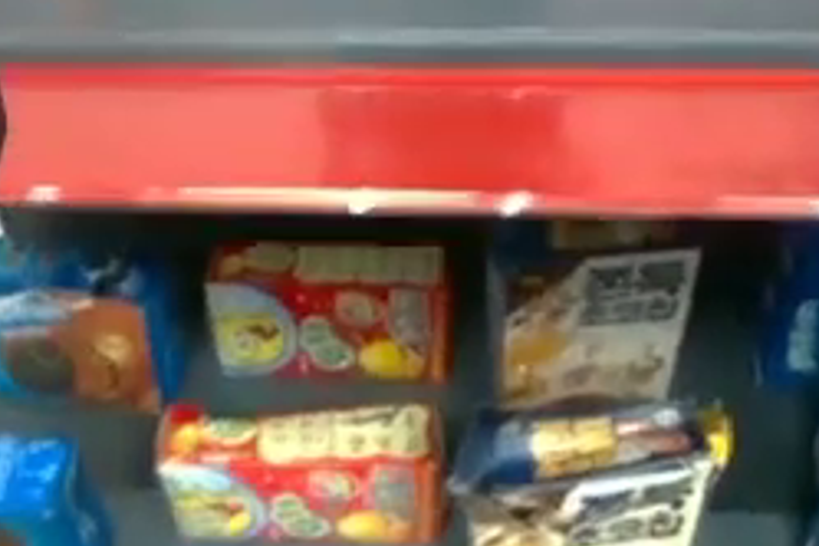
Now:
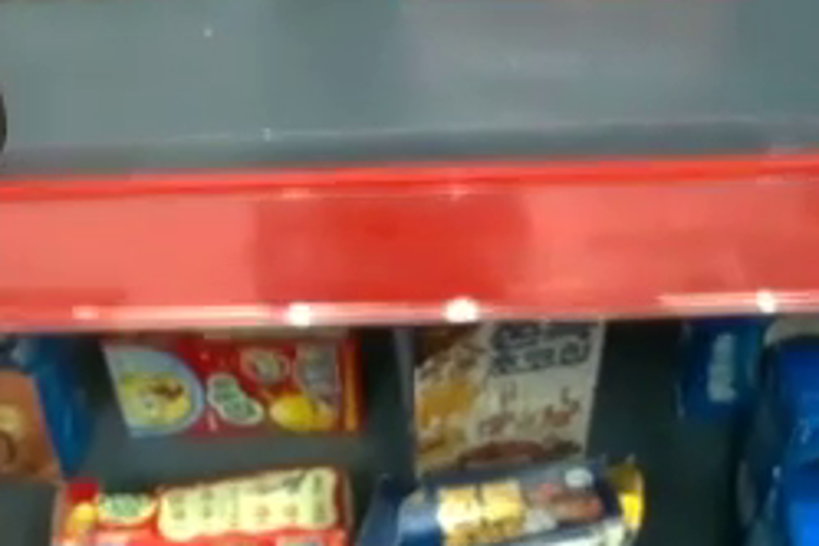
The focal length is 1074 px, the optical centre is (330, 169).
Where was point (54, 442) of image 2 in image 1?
[155, 372]
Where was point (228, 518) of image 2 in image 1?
[324, 444]
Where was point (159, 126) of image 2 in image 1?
[329, 27]
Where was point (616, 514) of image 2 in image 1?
[705, 450]
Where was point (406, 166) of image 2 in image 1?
[554, 69]
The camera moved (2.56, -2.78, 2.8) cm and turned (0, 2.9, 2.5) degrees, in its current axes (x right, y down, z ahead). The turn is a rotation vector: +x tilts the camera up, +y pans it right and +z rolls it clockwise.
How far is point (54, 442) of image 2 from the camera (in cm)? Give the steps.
Same point in image 1: (155, 372)
Lens distortion: small
With the camera's turn undone = (155, 372) rotated by (0, -2.9, -2.5) degrees = (108, 383)
Parallax in y = 383 - 442 = -59 px
Pixels from centre = 383 - 169 = 214 px
Depth = (focal length * move down - pixels from centre * move ahead) / parallax = (1074 * (-2.78) - 214 * 2.8) / (-59) = (-2985.72 - 599.2) / (-59) = -3584.92 / (-59) = 60.8 cm
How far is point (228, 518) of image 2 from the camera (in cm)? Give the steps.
Same point in image 1: (324, 444)
Lens distortion: small
With the camera's turn undone = (324, 444) rotated by (0, -2.9, -2.5) degrees = (282, 446)
Parallax in y = 446 - 518 = -72 px
Pixels from centre = 446 - 169 = 277 px
Depth = (focal length * move down - pixels from centre * move ahead) / parallax = (1074 * (-2.78) - 277 * 2.8) / (-72) = (-2985.72 - 775.6) / (-72) = -3761.32 / (-72) = 52.2 cm
